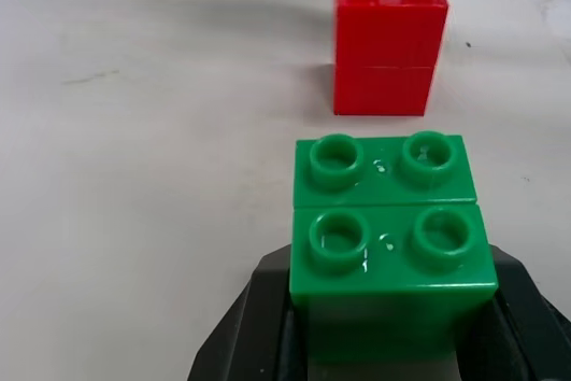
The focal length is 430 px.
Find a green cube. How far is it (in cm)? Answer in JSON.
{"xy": [394, 272], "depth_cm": 7.1}
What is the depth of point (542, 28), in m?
0.185
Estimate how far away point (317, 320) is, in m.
0.077
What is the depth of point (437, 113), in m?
0.145
